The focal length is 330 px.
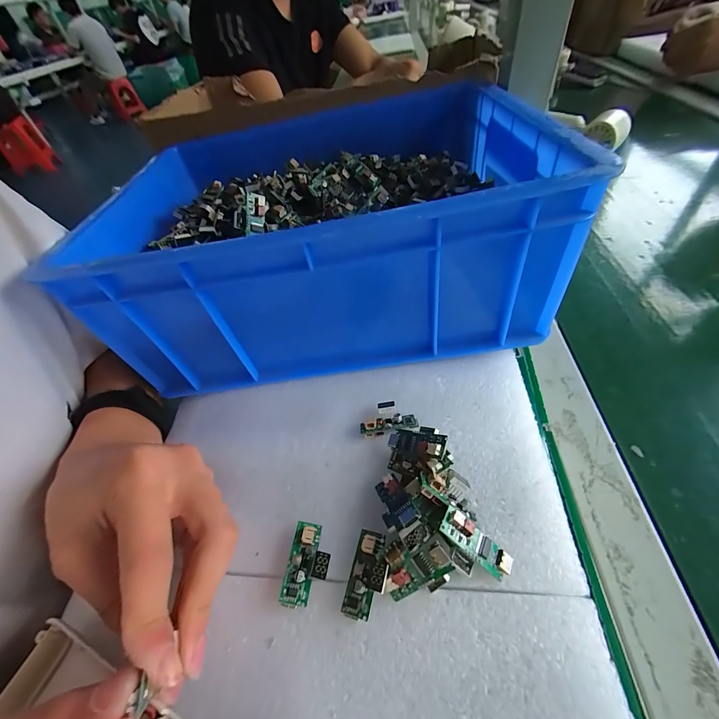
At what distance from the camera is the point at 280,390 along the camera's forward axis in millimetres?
262

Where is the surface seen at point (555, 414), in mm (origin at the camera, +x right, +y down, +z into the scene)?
(147, 41, 246)

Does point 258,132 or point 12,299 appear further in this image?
point 258,132

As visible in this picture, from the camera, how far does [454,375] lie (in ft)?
0.81

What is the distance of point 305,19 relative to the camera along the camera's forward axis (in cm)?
78.9

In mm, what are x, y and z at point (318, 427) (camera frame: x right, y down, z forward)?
(-29, 48, 232)

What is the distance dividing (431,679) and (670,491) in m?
0.19

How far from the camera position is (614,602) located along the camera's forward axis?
0.17m

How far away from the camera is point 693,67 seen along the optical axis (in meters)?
0.66

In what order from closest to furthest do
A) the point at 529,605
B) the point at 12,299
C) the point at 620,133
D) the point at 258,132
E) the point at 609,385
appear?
the point at 529,605, the point at 12,299, the point at 609,385, the point at 258,132, the point at 620,133

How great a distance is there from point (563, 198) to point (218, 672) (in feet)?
0.93

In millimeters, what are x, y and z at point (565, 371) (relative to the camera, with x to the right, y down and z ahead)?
(171, 10, 271)

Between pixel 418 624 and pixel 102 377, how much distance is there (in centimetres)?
30.2

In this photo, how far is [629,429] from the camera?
0.785ft

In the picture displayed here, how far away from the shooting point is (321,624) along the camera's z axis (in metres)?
0.16

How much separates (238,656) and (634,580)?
0.21 meters

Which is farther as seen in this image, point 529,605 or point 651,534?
point 651,534

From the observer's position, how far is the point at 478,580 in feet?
0.53

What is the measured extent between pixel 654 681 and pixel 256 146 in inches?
19.51

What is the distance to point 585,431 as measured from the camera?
23.7cm

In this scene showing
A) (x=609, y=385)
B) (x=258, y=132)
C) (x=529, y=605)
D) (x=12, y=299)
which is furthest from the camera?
(x=258, y=132)

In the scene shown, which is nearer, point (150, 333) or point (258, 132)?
point (150, 333)

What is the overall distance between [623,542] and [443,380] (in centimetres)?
14.0
